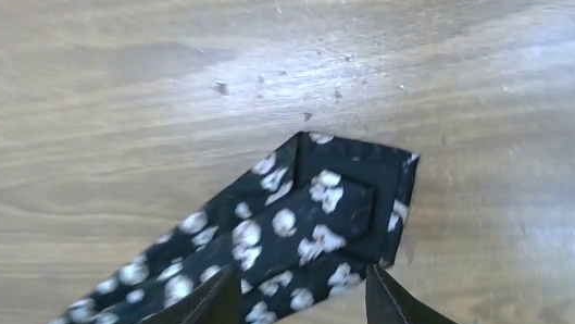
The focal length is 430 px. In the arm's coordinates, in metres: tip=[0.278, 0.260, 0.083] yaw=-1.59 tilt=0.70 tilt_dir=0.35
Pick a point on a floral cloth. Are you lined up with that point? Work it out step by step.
Floral cloth: pixel (317, 212)
Going straight down, the gripper lands at: (344, 231)
Offset right in the image ≈ -0.013 m
Offset up in the image ≈ 0.009 m
Image right, in the arm's axes = (cos(yaw), sin(yaw)) = (cos(-1.59), sin(-1.59)) = (-0.019, -1.000)
Image up, in the arm's axes = (-sin(yaw), cos(yaw)) = (1.000, -0.019)
Move = offset right × image right + offset up × image up = -0.013 × (-0.019, -1.000) + 0.009 × (1.000, -0.019) = (0.009, 0.013) m
Goal = tip + move = (0.278, 0.260) + (0.009, 0.013) = (0.287, 0.273) m
Distance to move = √(0.009² + 0.013²) = 0.016 m
Lined up (within 0.02 m)? 0.016 < 0.02, so yes
